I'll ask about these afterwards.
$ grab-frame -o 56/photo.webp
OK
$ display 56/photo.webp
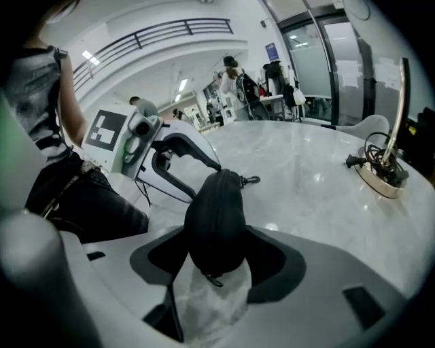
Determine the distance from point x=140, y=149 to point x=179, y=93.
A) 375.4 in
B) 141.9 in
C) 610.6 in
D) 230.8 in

D)

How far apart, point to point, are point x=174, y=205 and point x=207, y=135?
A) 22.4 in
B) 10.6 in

A)

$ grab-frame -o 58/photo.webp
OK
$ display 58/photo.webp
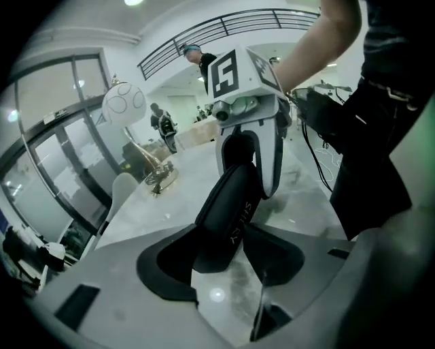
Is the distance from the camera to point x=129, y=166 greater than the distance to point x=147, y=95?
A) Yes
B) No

B)

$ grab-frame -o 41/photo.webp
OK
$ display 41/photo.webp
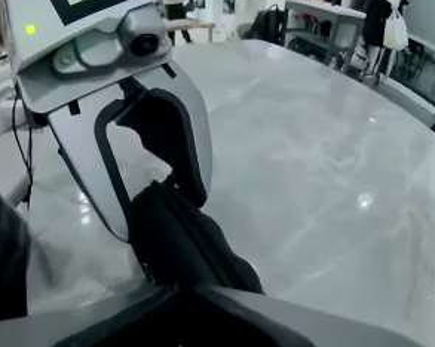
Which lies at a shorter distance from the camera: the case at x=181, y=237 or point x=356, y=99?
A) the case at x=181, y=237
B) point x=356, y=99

A)

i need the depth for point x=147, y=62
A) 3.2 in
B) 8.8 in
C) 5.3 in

C)

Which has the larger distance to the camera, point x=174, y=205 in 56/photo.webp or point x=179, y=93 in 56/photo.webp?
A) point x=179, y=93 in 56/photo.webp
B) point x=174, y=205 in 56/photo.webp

A)

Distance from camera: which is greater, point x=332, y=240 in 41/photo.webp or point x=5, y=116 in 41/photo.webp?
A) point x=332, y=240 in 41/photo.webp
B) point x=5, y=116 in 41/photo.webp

B)

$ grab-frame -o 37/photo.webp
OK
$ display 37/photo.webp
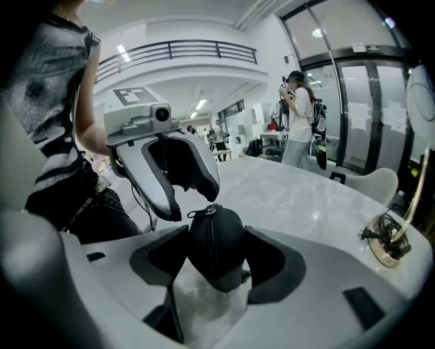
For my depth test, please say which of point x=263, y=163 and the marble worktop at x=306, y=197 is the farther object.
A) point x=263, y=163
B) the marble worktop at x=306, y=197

A)

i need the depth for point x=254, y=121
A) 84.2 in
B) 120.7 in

B)

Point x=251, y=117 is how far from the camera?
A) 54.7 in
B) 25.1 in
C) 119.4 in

C)

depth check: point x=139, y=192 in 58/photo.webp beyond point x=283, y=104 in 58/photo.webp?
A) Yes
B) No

A)

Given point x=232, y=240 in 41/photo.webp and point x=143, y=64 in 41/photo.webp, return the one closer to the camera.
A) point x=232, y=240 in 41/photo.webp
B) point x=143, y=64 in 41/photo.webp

B)

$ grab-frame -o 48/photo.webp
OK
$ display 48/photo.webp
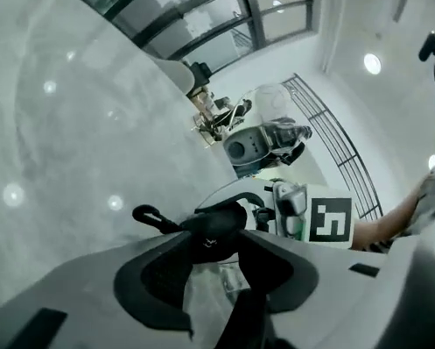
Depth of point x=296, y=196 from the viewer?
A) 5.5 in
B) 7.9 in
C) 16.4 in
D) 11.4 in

A)

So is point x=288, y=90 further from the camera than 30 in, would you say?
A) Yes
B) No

B)

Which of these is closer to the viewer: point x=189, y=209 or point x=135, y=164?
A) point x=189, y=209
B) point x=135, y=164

B)

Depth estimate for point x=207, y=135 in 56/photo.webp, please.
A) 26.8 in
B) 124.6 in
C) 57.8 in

A)

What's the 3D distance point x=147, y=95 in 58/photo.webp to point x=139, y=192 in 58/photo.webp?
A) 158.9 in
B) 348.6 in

A)

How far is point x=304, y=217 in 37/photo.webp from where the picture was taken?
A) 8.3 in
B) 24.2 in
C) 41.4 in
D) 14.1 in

A)

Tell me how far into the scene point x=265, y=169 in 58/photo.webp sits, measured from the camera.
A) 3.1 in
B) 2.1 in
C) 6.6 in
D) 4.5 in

D)

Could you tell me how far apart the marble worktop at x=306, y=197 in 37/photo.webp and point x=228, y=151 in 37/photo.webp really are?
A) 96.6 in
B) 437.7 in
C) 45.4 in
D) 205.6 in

C)

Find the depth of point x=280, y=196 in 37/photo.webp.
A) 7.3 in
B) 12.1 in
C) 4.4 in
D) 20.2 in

B)

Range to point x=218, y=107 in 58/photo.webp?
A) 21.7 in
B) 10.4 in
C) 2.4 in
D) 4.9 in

D)

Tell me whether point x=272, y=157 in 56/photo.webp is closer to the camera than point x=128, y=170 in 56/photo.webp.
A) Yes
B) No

B)

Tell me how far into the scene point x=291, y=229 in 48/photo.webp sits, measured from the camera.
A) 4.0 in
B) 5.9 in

B)

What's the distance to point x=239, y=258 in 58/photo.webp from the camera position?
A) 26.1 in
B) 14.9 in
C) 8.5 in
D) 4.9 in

D)

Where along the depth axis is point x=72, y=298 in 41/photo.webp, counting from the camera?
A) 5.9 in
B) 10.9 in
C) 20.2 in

A)

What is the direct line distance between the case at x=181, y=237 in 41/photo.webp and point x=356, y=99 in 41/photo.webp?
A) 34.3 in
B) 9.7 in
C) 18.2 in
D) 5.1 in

C)

